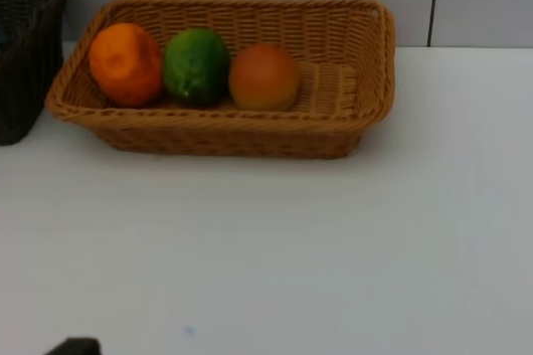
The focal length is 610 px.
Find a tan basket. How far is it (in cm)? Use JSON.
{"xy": [240, 139], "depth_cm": 52.1}
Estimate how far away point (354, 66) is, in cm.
62.7
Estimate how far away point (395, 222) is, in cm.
49.8
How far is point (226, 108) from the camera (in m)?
0.591
